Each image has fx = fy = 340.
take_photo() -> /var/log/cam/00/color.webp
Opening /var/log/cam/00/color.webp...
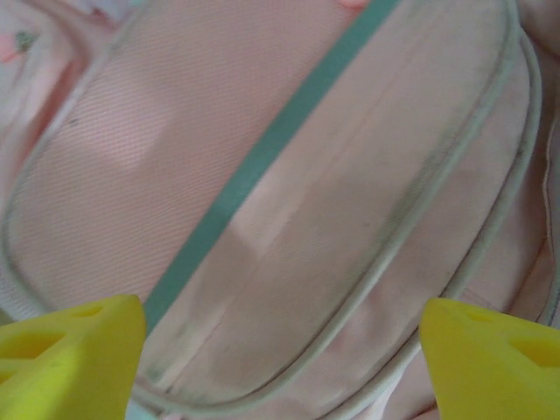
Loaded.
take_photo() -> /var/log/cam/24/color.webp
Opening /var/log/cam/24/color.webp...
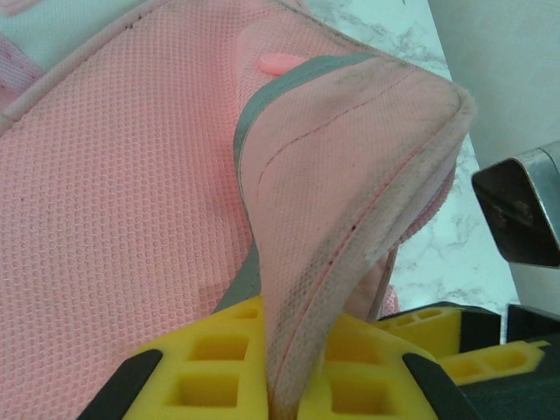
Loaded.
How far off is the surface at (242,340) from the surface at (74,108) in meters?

0.129 m.

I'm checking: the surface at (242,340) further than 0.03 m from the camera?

Yes.

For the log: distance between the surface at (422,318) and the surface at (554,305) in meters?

0.445 m.

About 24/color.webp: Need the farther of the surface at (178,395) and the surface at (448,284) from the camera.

The surface at (448,284).

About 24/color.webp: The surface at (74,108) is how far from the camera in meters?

0.144 m.

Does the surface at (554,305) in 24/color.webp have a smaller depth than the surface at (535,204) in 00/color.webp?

No.

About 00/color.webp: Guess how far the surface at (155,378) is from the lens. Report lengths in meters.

0.127 m.

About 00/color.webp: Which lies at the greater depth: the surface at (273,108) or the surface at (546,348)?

The surface at (273,108).

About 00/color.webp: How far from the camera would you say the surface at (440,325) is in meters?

0.084 m.

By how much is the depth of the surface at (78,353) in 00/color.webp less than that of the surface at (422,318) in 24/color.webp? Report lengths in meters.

0.082 m.

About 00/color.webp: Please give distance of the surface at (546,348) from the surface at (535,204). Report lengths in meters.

0.101 m.

